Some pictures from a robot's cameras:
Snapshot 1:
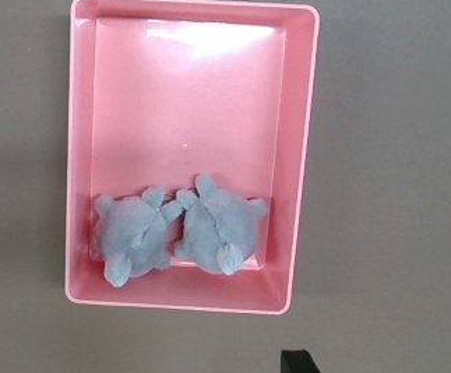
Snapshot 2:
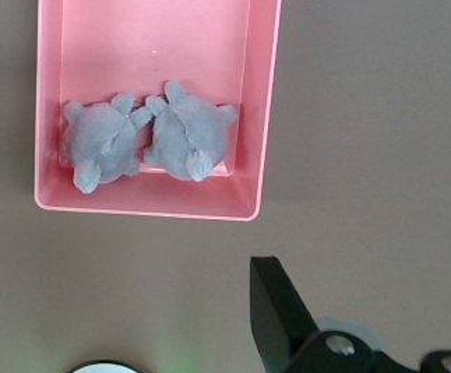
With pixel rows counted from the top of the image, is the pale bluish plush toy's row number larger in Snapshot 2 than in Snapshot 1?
No.
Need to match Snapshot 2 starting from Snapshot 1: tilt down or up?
Down.
